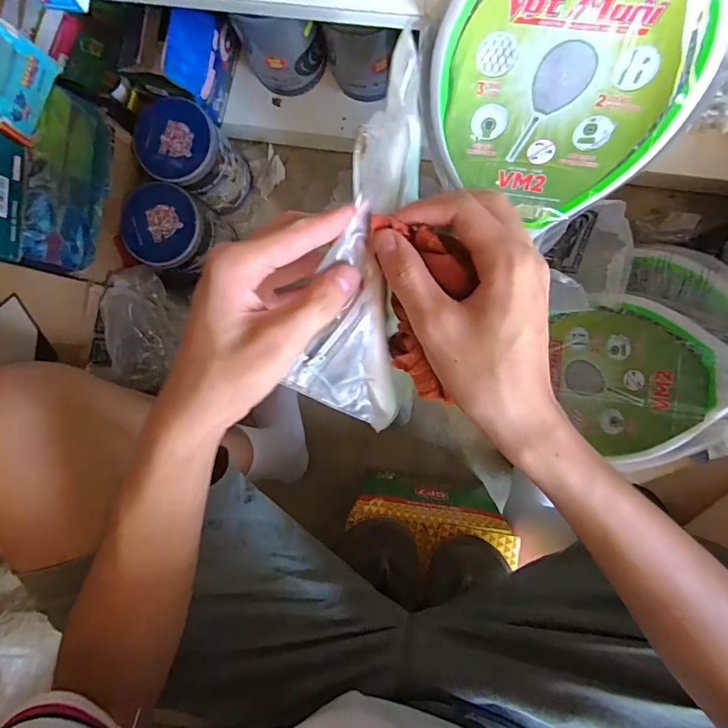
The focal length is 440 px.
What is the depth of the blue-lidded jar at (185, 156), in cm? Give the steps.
Edge pixels: (135, 124), (252, 187)
Physical span ≈ 20.2 cm
Span in the image = √((252 − 135)² + (187 − 124)²) = 133 px
Depth = focal length × physical span / span in the image = 440 × 20.2 / 133 = 66.8 cm
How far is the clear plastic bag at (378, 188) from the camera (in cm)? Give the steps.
Edge pixels: (412, 30), (302, 394)
Physical span ≈ 24.6 cm
Span in the image = √((412 − 302)² + (394 − 30)²) = 380 px
Depth = focal length × physical span / span in the image = 440 × 24.6 / 380 = 28.5 cm
